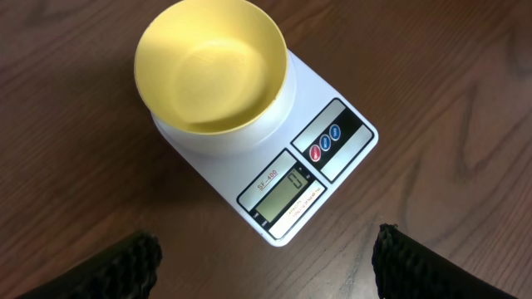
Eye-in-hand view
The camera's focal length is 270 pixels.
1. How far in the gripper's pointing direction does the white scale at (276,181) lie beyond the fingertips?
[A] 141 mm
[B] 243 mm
A
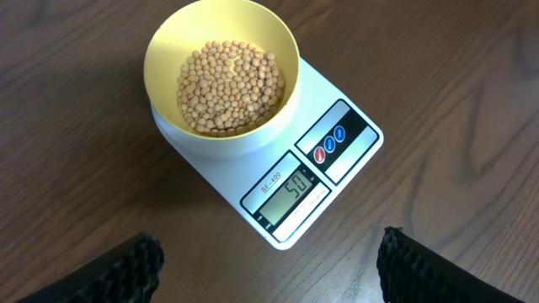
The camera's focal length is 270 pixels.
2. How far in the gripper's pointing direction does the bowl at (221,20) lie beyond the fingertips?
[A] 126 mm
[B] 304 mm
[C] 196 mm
C
